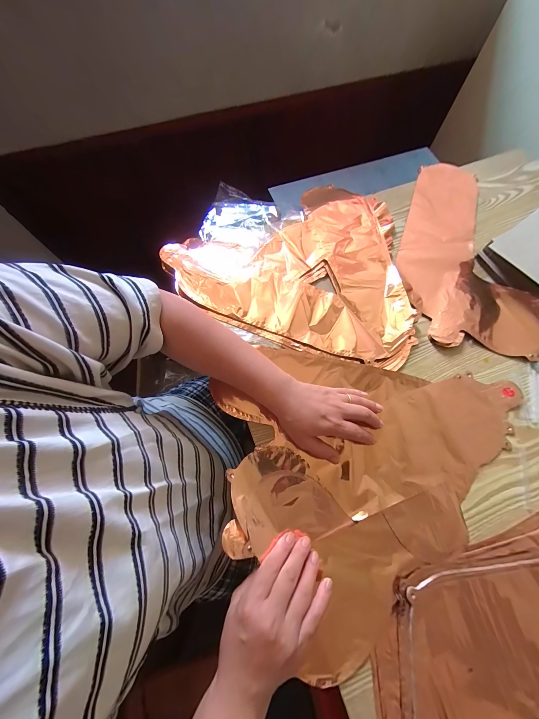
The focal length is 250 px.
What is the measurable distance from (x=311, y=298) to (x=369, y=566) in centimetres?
38.2

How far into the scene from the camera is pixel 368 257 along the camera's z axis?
46.8 cm

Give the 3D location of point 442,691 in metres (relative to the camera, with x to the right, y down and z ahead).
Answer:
(0.183, 0.351, 0.269)

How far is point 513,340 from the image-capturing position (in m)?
0.422

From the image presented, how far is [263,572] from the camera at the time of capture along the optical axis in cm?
27.7

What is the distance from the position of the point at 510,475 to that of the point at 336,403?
26.7 cm

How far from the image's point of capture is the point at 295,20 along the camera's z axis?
0.606 m

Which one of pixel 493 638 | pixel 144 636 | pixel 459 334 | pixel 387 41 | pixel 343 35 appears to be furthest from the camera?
pixel 387 41

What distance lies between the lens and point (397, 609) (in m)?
0.296

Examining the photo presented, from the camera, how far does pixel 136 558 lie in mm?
213

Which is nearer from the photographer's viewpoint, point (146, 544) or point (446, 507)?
point (146, 544)

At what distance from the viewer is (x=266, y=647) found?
0.782 feet

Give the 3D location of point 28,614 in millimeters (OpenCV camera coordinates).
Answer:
(-140, 148, 148)

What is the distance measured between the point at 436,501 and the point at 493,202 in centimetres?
60.3

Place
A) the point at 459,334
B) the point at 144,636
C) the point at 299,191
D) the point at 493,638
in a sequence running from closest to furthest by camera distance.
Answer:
the point at 144,636
the point at 493,638
the point at 459,334
the point at 299,191

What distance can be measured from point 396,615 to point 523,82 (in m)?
1.217

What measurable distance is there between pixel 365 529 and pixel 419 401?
19.3cm

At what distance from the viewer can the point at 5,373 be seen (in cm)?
17.4

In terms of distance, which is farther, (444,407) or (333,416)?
(444,407)

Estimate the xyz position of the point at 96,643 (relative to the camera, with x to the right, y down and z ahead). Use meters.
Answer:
(-0.117, 0.191, 0.172)

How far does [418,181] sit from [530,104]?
0.532m

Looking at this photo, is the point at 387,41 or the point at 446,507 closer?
the point at 446,507

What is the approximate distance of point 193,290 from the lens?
1.402ft
